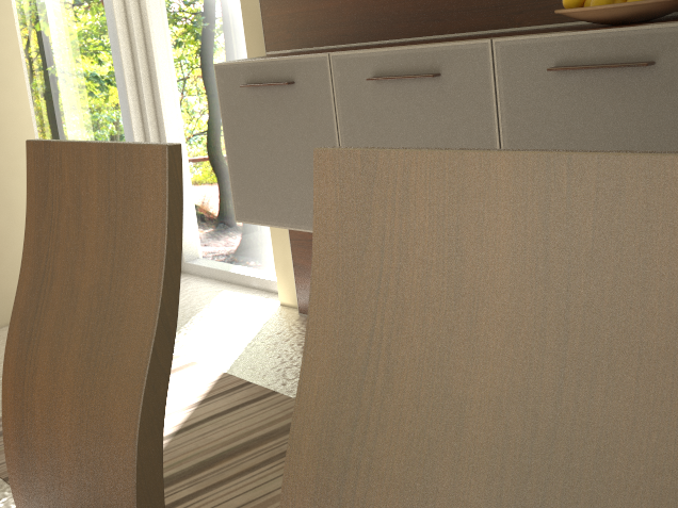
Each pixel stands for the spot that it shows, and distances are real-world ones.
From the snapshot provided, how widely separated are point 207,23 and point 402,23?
1356 millimetres

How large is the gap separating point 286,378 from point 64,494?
203cm

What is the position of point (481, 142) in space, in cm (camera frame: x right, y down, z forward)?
(37, -29, 243)

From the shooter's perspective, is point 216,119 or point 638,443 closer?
point 638,443

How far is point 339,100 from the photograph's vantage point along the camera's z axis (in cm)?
280

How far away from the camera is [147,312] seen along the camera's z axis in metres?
0.98

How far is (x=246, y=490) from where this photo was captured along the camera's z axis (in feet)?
7.85

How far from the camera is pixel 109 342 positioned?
3.37 ft

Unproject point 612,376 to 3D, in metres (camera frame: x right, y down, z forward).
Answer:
(0.17, 0.08, 0.60)

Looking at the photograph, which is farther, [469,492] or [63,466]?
[63,466]

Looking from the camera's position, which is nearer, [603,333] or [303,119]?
[603,333]

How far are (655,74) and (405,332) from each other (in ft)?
4.98

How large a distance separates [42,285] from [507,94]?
1.47 metres

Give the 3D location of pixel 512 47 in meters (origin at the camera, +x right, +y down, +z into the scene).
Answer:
(0.42, -0.50, 2.29)

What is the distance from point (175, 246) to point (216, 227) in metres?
3.47

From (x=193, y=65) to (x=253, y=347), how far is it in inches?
57.7

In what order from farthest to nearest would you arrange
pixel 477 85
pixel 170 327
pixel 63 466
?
pixel 477 85 → pixel 63 466 → pixel 170 327

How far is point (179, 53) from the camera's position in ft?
14.1

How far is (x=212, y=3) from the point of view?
4013 millimetres

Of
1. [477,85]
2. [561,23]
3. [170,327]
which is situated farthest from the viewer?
[561,23]

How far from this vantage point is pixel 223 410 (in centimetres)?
291

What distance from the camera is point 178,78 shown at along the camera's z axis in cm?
436

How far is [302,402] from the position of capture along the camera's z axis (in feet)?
2.59
